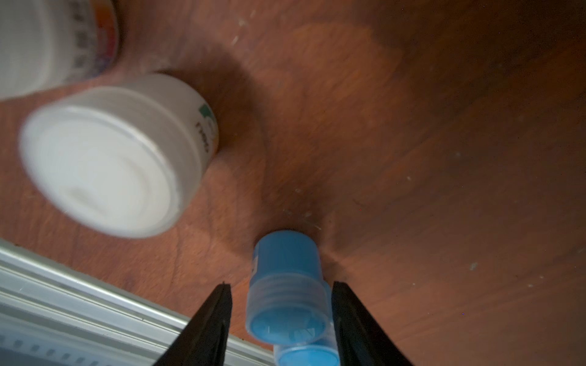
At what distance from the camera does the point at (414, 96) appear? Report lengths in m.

0.067 m

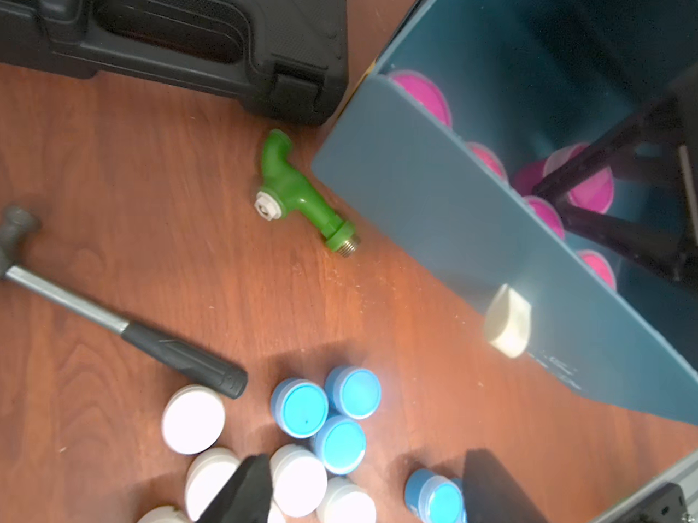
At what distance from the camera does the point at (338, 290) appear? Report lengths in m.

0.304 m

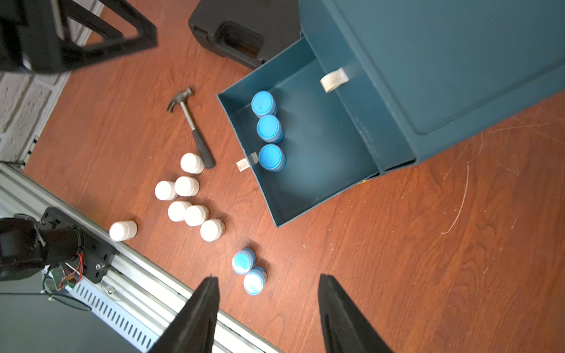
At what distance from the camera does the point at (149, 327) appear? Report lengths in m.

0.384 m

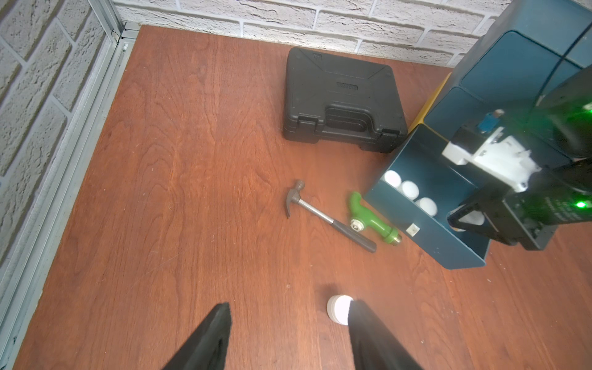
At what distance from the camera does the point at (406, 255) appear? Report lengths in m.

0.353 m

